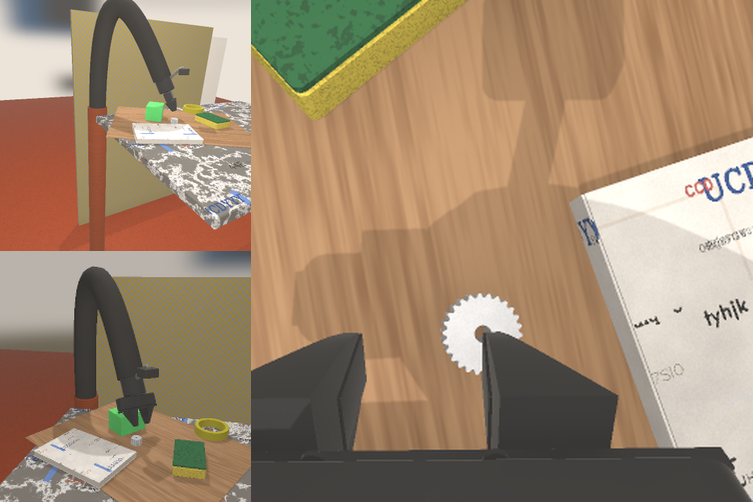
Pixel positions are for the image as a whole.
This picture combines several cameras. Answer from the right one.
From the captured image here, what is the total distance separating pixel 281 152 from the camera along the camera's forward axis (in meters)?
0.180

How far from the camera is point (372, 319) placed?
18.0 centimetres

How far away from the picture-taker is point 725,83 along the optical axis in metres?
0.218

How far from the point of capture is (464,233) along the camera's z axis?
0.624 feet

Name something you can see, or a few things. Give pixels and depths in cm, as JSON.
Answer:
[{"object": "gear", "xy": [467, 323], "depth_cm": 16.8}]

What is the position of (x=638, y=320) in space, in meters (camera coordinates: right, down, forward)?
(0.051, 0.027, 0.183)

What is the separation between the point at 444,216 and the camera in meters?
0.189

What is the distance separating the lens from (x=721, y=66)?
0.718 feet

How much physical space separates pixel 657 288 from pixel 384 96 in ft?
0.435

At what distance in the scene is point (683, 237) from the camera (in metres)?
0.190

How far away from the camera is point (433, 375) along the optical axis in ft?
0.597

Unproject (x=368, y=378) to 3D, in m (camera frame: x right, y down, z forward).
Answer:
(-0.052, 0.049, 0.177)
